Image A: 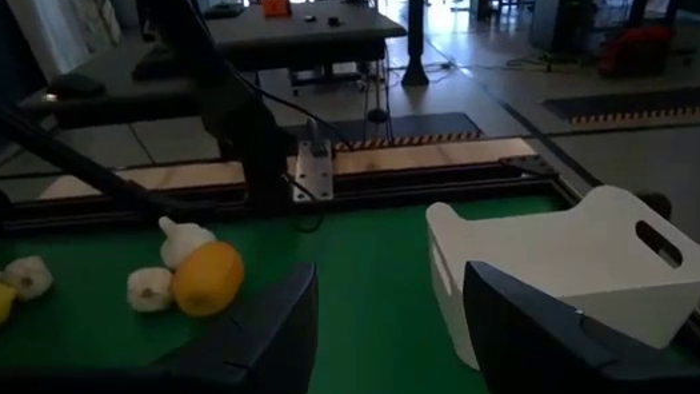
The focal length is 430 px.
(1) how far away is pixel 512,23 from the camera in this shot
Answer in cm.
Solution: 505.4
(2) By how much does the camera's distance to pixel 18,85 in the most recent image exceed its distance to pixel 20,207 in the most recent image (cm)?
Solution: 261.6
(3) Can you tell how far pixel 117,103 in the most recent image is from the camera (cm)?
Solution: 85.1
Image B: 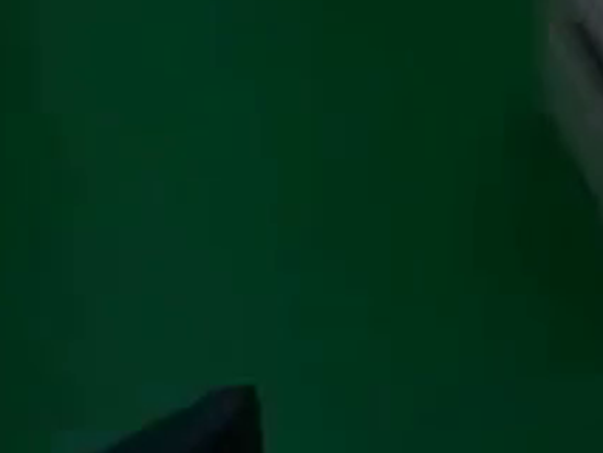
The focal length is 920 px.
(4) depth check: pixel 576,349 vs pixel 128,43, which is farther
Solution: pixel 128,43
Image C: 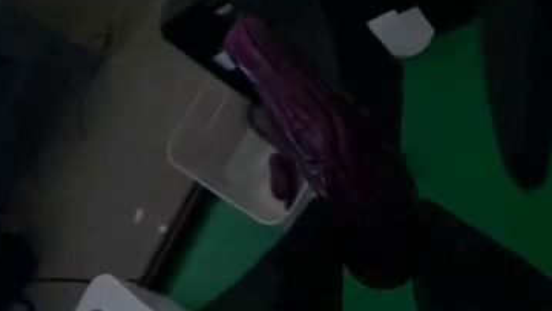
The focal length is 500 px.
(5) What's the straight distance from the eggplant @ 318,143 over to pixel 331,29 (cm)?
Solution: 4.6
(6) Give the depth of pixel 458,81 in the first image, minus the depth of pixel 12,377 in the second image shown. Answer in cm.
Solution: 348.6
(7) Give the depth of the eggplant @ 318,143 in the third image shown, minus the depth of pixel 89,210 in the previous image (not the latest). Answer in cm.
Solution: -22.8
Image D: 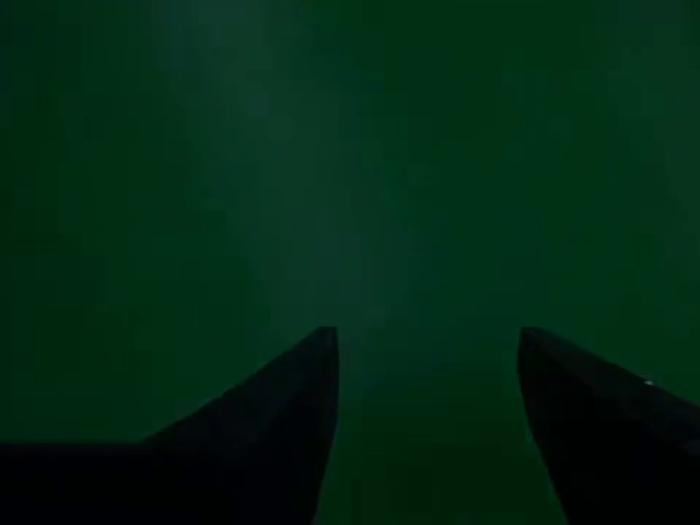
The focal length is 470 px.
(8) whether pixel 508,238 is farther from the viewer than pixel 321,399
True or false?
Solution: True.
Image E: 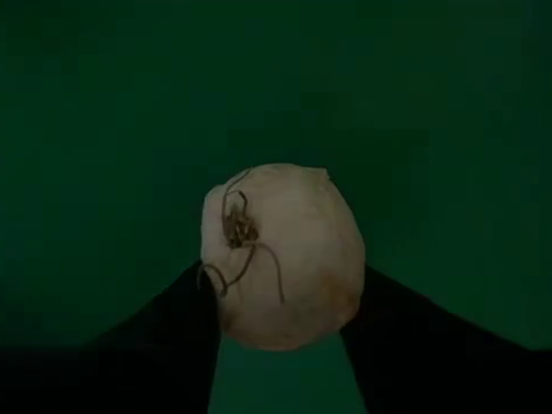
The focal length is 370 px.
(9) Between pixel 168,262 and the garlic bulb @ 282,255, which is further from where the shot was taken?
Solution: pixel 168,262
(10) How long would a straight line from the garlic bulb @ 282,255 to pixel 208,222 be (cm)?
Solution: 2.1
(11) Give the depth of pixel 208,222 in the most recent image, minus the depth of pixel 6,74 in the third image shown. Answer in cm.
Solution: -262.0
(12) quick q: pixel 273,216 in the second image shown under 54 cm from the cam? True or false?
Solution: True.
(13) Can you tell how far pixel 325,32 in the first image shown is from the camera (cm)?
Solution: 90.3
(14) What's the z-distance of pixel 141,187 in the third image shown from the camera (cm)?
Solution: 209.3
